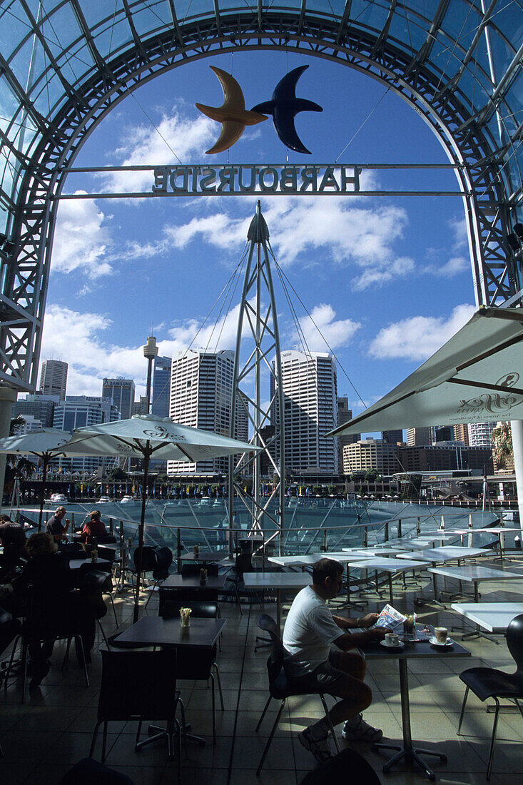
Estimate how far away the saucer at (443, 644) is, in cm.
310.5
